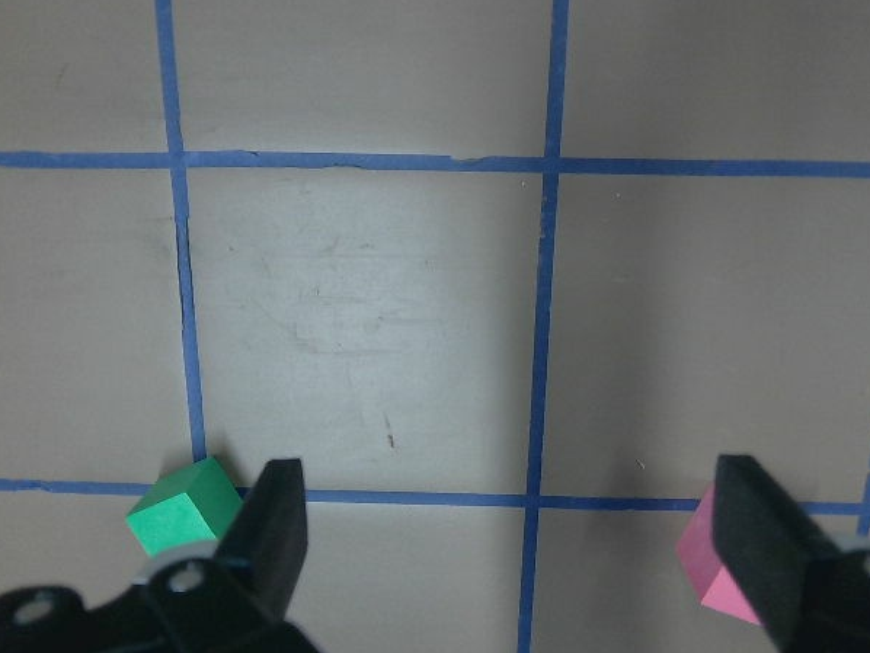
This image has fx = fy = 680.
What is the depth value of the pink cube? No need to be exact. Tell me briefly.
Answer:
Roughly 440 millimeters.
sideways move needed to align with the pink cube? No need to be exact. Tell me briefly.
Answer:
Just about 150 millimeters to the right.
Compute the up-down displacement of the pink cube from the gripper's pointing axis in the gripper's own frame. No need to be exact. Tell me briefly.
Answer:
Just 202 millimeters down.
